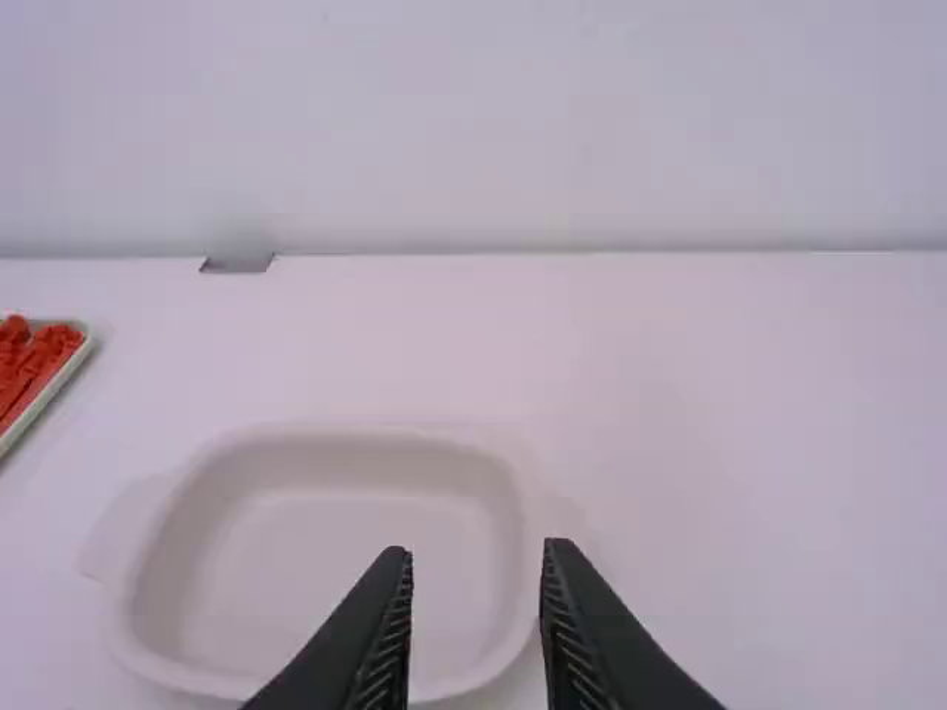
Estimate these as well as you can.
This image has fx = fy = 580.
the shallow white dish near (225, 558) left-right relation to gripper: left
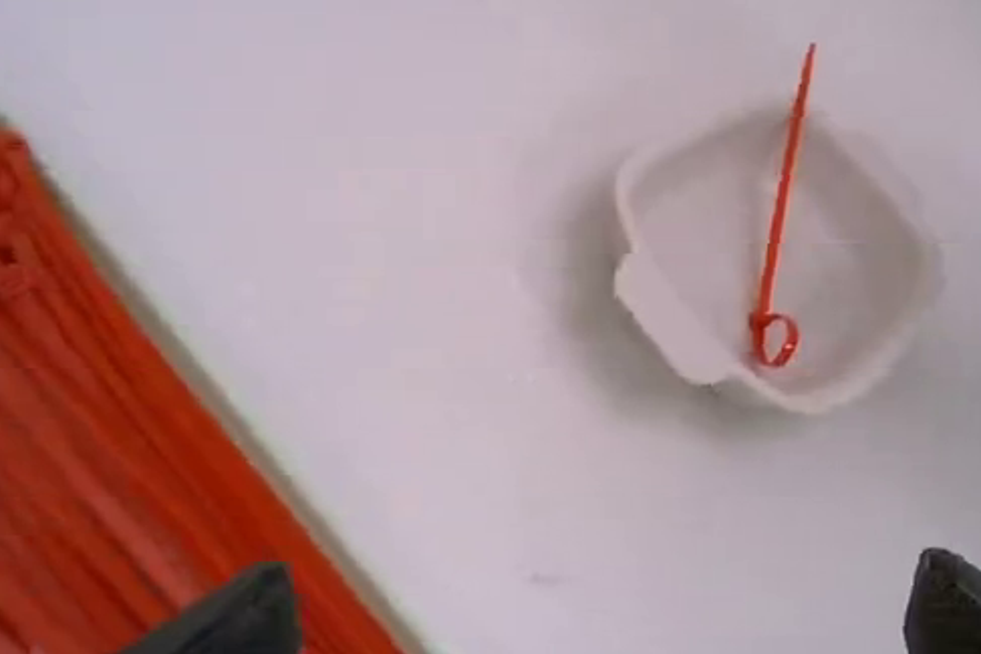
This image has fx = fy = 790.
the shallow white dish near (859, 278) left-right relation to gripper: right
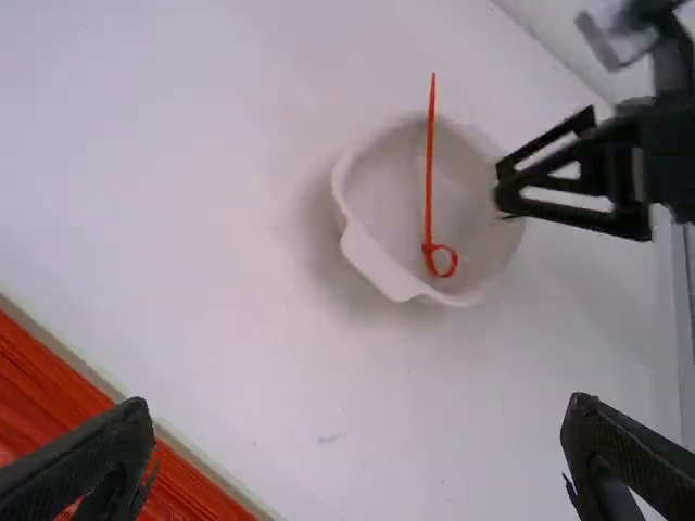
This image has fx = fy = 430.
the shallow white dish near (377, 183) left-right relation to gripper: right
